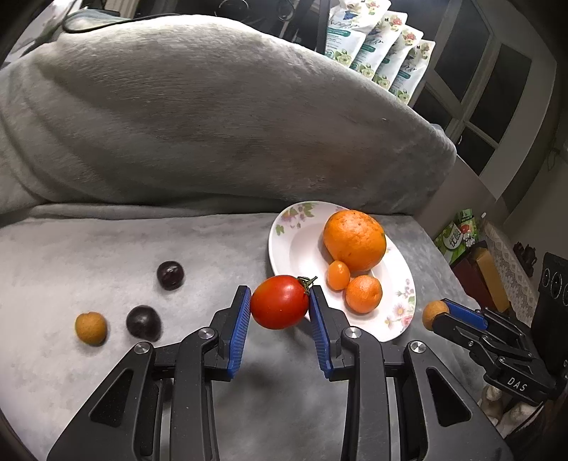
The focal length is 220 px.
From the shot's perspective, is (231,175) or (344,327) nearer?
(344,327)

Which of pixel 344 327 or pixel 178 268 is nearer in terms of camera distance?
pixel 344 327

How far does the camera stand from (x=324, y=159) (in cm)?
23.4

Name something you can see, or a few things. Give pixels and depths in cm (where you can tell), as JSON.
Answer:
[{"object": "red tomato", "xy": [279, 302], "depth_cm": 11.0}, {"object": "grey blanket", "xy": [89, 255]}, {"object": "flowered plate", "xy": [284, 245], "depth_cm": 21.2}]

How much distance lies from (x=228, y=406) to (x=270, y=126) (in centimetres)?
22.7

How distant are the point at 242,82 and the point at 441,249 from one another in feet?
2.69

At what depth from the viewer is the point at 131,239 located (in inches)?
7.02

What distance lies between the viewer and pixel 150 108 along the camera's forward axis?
12.5 cm

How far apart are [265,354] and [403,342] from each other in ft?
0.51

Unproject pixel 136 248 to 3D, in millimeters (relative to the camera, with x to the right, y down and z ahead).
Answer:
(-136, 12, 174)

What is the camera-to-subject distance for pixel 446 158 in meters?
0.32

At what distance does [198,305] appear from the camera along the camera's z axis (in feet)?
0.54

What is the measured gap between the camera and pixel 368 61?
0.31m

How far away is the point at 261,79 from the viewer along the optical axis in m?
0.14

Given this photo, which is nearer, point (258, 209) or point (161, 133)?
point (161, 133)

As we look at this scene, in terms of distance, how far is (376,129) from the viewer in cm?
22.6

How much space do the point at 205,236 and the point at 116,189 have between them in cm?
11.0

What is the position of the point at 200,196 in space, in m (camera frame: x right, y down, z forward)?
(-0.087, -0.043, 0.225)
